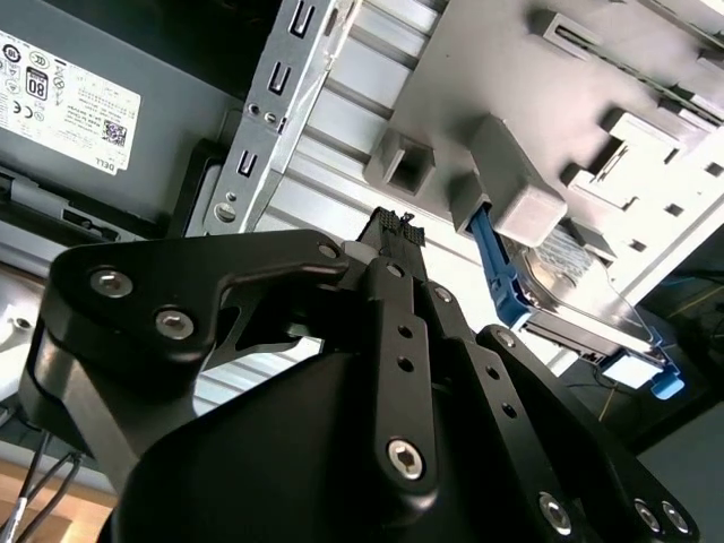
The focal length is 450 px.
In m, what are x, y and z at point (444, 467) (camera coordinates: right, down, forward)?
(0.014, 0.033, 0.074)

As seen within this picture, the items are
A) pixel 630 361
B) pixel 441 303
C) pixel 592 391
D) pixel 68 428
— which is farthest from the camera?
pixel 592 391

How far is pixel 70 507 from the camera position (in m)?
0.958

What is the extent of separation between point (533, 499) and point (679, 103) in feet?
1.097

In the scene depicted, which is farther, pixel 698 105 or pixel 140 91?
pixel 698 105

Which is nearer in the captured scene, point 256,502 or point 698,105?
point 256,502

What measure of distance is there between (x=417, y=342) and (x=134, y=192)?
0.177 metres

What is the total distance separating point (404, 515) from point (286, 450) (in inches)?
0.74

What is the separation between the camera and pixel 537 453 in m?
0.075

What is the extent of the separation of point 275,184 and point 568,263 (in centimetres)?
21.8

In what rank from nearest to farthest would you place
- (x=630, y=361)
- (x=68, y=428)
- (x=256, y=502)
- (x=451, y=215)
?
(x=256, y=502) → (x=68, y=428) → (x=630, y=361) → (x=451, y=215)

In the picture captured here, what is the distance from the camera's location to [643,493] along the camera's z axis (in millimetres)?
80

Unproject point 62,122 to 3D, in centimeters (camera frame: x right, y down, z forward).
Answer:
(-13.2, -6.5, 19.6)

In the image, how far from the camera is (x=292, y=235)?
0.114 m

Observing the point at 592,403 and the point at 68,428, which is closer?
the point at 68,428

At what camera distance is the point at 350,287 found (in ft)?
0.378

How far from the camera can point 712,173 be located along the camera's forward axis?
1.143 feet

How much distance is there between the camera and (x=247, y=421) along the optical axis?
67mm

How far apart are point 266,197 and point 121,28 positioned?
143 mm

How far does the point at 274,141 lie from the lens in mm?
180

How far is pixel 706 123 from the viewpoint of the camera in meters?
0.298

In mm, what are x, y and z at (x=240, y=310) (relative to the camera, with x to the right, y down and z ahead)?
(-26, 9, 96)

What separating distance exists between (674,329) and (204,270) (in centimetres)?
161.9
